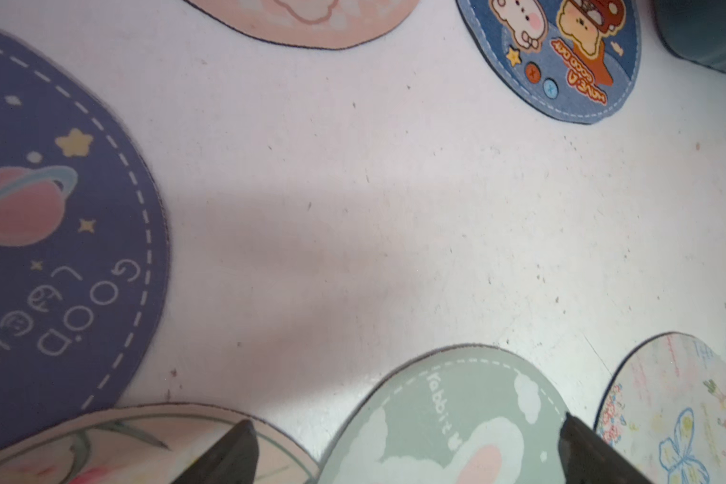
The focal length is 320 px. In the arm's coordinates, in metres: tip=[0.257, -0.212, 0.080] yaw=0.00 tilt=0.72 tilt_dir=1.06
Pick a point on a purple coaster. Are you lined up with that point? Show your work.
Purple coaster: at (60, 241)
Where the gripper would land, going straight down: (350, 385)
Offset right in the image ≈ -0.115 m
Offset up in the image ≈ 0.060 m
Image right, in the arm's axes = (cos(yaw), sin(yaw)) = (cos(0.00), sin(0.00)) = (1.000, 0.000)
Image up, in the arm's axes = (-sin(yaw), cos(yaw)) = (0.000, 1.000)
Move = offset right × image right + offset up × image up = -0.115 × (1.000, 0.000) + 0.060 × (0.000, 1.000) = (-0.115, 0.060) m
Goal = tip + move = (0.257, -0.212) + (-0.115, 0.060) = (0.142, -0.152) m
Length of the move = √((-0.115)² + 0.060²) = 0.130 m
Lined up (within 0.02 m)? 0.130 ≥ 0.02, so no
